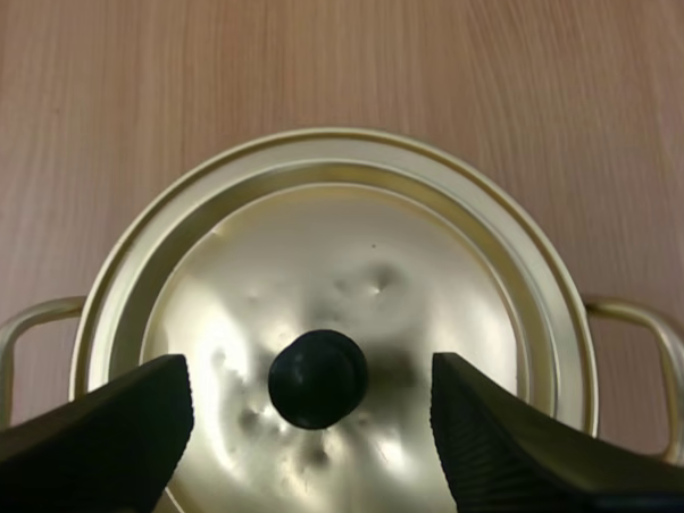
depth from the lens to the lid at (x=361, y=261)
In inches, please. 6.1
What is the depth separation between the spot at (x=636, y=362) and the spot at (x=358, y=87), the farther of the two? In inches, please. 1.6
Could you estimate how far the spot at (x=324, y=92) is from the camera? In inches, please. 9.5
